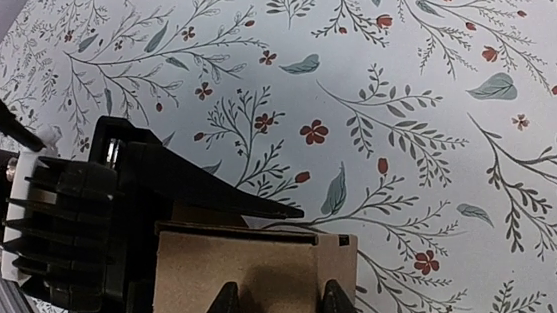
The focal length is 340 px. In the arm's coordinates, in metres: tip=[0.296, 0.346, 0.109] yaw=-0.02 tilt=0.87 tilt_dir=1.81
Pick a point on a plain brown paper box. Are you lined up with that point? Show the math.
Plain brown paper box: pixel (281, 271)
Where the gripper would land if lowered vertically: (279, 295)
Offset right in the image ≈ 0.002 m
Offset up in the image ≈ 0.007 m
Image right, in the arm's axes = (cos(yaw), sin(yaw)) = (cos(-0.02), sin(-0.02)) = (1.000, -0.020)
Image up, in the arm's axes = (-sin(yaw), cos(yaw)) = (0.020, 1.000)
Move = offset right × image right + offset up × image up = 0.002 × (1.000, -0.020) + 0.007 × (0.020, 1.000) = (0.002, 0.007) m
Goal = tip + move = (0.296, 0.346) + (0.002, 0.007) = (0.298, 0.353) m
Distance to move = √(0.002² + 0.007²) = 0.007 m
Lined up (within 0.02 m)? 0.007 < 0.02, so yes
